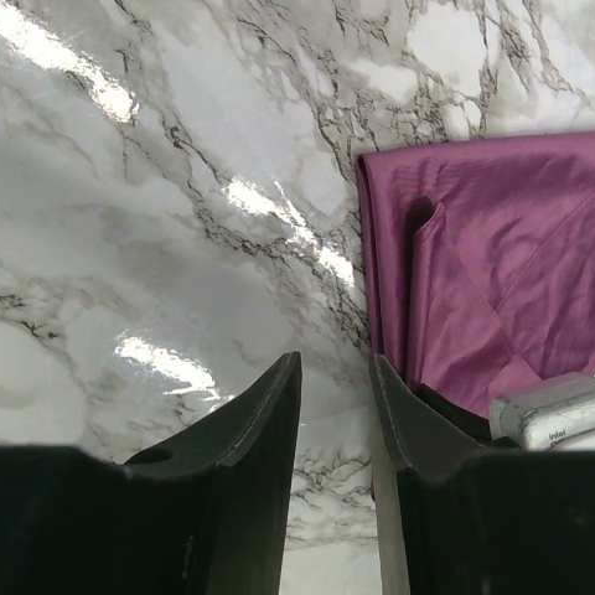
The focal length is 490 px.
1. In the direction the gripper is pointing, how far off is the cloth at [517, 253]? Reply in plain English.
Moving straight along its axis, the tool tip reaches the level of the cloth at [517, 253] after 162 millimetres.
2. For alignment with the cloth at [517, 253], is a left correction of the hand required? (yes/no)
No.
